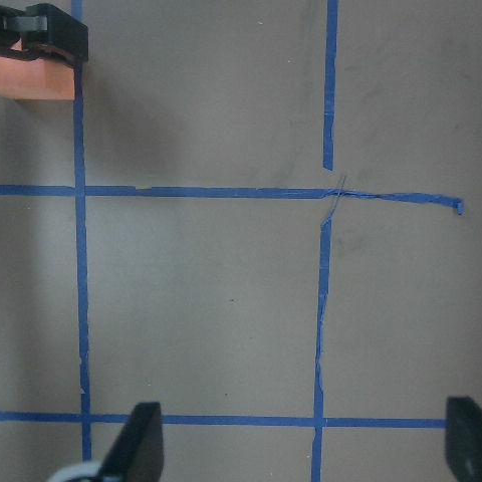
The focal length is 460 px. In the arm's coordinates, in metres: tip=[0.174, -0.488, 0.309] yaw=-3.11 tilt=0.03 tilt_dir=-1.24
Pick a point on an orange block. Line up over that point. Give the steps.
Orange block: pixel (41, 79)
Spot straight below the gripper: (282, 278)
Offset right in the picture ≈ -0.203 m
Offset up in the picture ≈ 0.185 m
Picture right, in the arm's axes = (cos(yaw), sin(yaw)) = (cos(-3.11), sin(-3.11)) = (-1.000, -0.032)
Picture up, in the arm's axes = (-sin(yaw), cos(yaw)) = (0.032, -1.000)
Move = offset right × picture right + offset up × picture up = -0.203 × (-1.000, -0.032) + 0.185 × (0.032, -1.000) = (0.209, -0.179) m
New position = tip + move = (0.174, -0.488) + (0.209, -0.179) = (0.383, -0.667) m
Distance to move = √(0.209² + (-0.179)²) = 0.275 m
Lined up before the move (within 0.02 m)? 0.275 ≥ 0.02, so no
